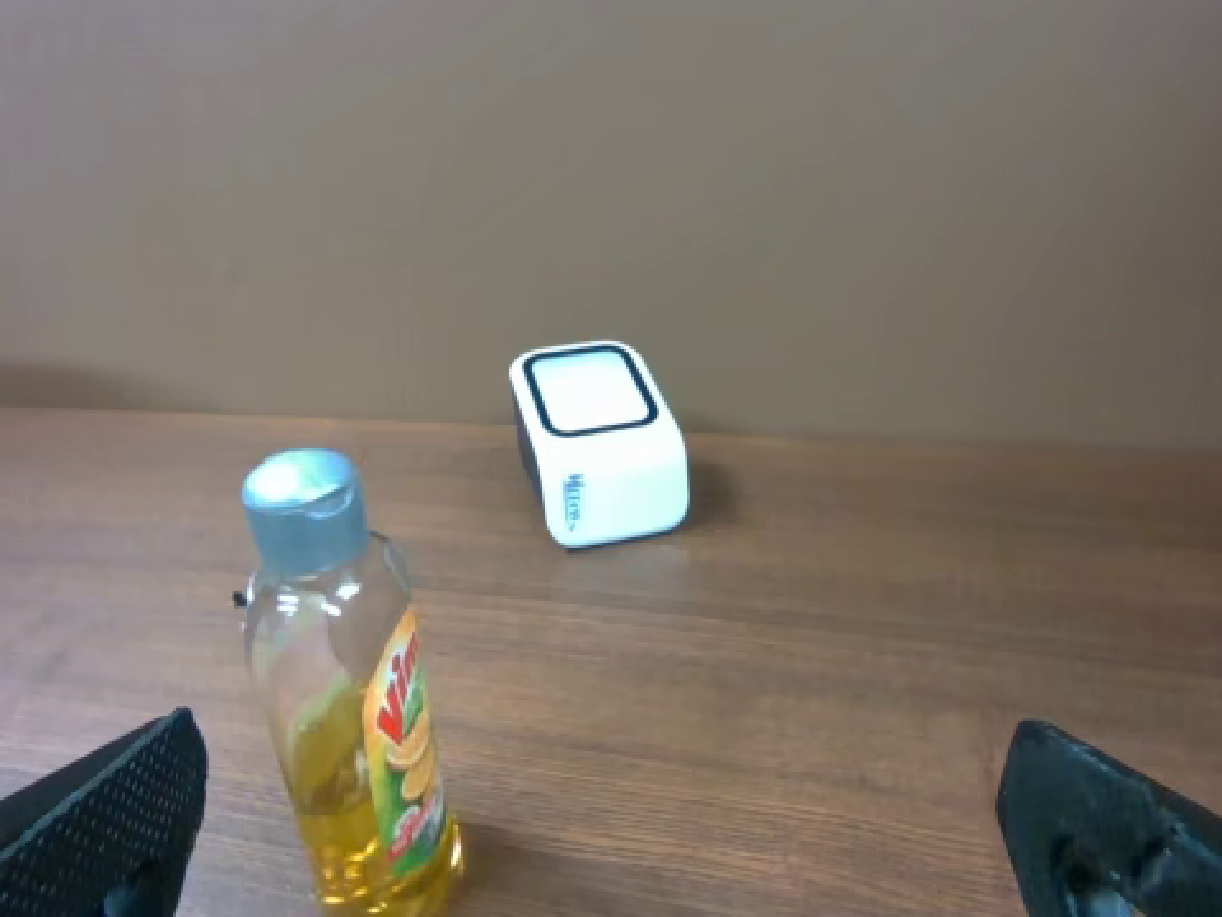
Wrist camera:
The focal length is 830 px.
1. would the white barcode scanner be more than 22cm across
no
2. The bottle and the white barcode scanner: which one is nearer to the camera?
The nearer one is the bottle.
